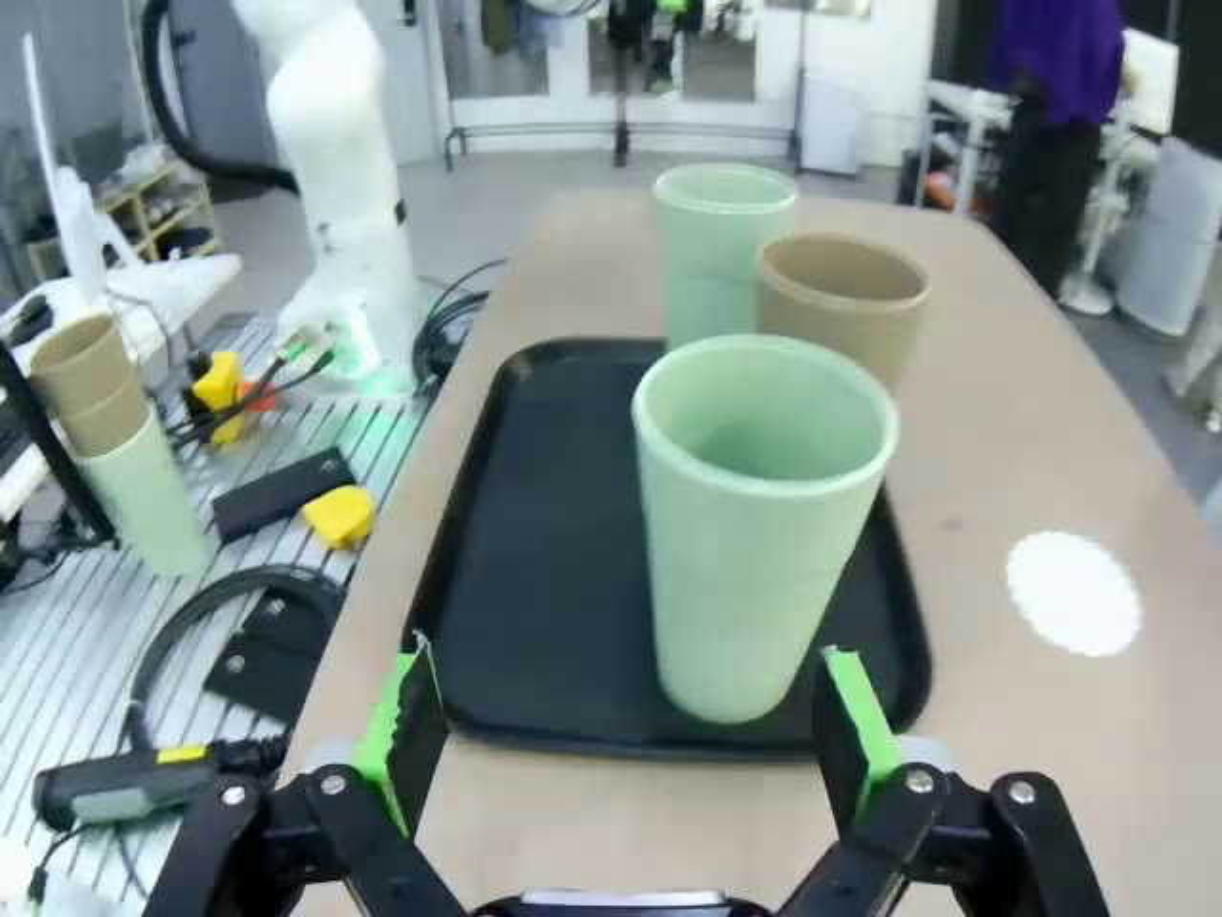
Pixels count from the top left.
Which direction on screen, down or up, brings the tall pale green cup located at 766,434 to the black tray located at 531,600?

Down.

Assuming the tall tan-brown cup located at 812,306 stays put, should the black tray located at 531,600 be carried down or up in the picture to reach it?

Up.

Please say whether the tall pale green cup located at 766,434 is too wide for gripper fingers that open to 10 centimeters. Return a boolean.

False

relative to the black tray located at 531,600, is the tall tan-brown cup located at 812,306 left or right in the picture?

Right.

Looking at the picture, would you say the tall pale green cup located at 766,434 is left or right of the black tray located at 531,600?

Right.

